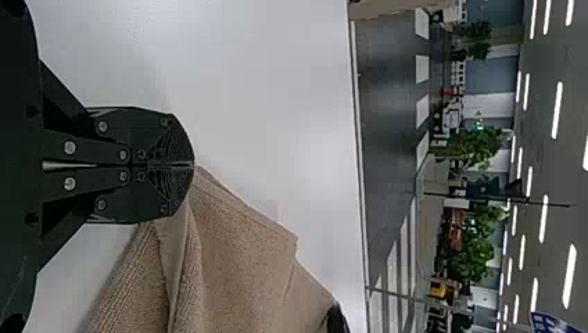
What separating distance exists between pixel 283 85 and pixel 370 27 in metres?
3.437

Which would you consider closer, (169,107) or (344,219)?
(169,107)

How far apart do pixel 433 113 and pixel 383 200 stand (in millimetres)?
5718

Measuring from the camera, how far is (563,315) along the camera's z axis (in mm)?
5545

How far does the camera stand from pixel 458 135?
851.1 cm

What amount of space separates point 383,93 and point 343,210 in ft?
12.088

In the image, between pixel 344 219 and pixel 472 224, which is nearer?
pixel 344 219

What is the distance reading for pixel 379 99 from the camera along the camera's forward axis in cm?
375.9

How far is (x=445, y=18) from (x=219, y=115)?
8966 mm

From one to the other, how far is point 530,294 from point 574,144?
4.592 m

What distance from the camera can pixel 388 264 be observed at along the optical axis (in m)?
4.489

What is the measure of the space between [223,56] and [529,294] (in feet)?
34.425

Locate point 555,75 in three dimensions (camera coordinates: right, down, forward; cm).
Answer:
(610.7, -209.6, 695.2)

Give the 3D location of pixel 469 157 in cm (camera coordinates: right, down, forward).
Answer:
(468.5, -20.8, 798.0)

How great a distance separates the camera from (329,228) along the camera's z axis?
506 mm

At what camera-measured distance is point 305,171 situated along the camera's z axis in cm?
43.5

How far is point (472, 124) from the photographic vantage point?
1256.9 centimetres

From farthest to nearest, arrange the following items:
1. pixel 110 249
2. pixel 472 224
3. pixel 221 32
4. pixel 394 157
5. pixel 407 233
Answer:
pixel 472 224
pixel 407 233
pixel 394 157
pixel 221 32
pixel 110 249

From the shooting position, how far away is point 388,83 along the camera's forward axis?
4127mm

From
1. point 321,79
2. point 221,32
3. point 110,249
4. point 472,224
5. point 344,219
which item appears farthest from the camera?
point 472,224

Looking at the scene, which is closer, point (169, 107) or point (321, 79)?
point (169, 107)

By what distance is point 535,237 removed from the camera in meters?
7.621

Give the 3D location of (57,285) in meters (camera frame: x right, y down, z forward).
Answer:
(-0.166, 0.084, 0.209)
